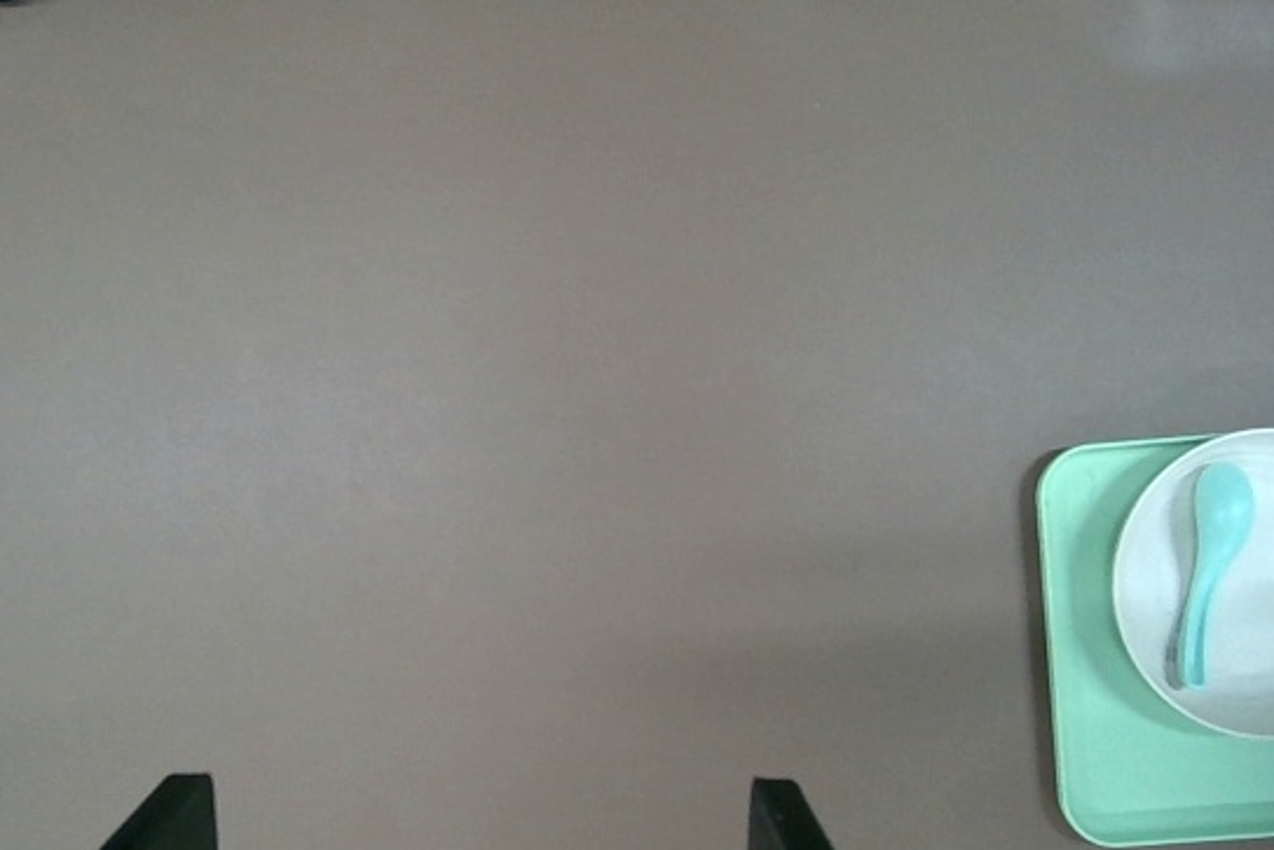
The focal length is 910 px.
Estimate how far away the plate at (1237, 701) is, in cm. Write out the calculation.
Real size ≈ 17.7 cm
Opposite edges: (1196, 448), (1196, 720)
Size in pixels = 720 - 448 = 272 px
Depth = focal length · real size / size in pixels = 910 · 17.7 / 272 = 59.2 cm
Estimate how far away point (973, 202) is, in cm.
60.0
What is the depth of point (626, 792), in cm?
60.5
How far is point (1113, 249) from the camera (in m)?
0.598
